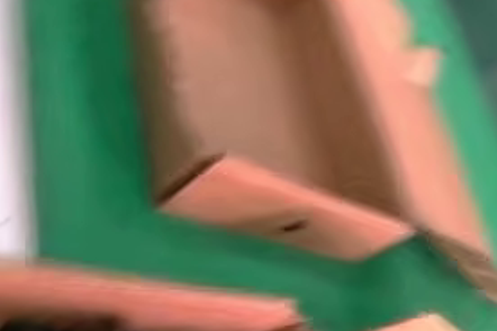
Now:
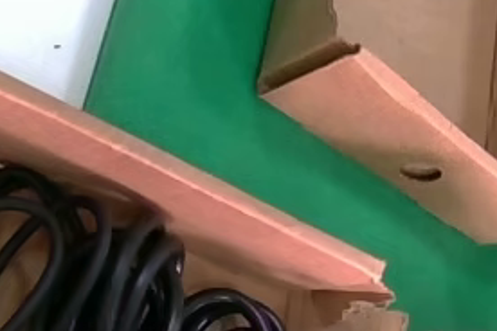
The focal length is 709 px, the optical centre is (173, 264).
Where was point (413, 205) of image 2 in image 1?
[293, 250]
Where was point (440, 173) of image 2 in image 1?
[304, 222]
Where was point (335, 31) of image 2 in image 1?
[203, 149]
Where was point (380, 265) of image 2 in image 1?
[291, 302]
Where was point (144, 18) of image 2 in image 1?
[59, 180]
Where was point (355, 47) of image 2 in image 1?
[221, 155]
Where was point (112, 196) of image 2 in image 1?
[85, 320]
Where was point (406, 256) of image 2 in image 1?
[302, 288]
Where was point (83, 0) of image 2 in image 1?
[10, 181]
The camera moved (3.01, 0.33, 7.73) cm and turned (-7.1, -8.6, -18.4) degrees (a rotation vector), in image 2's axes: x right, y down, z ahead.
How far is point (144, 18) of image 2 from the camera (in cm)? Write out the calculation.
Same point in image 1: (59, 180)
Lens distortion: small
With the camera's turn undone = (59, 180) rotated by (7.1, 8.6, 18.4) degrees = (210, 76)
Shift in x = 210 - 144 = 66 px
Pixels from centre = 210 - 173 = 37 px
Depth = (focal length * move right - pixels from centre * move ahead) / shift = (709 * 3.01 - 37 * 7.73) / 66 = (2134.09 - 286.01) / 66 = 1848.08 / 66 = 28.0 cm
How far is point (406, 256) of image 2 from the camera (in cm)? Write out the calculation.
Same point in image 1: (302, 288)
Lens distortion: small
With the camera's turn undone = (302, 288) rotated by (7.1, 8.6, 18.4) degrees = (413, 259)
Shift in x = 413 - 406 = 7 px, too small to triangulate
Estimated depth ~ 35.1 cm
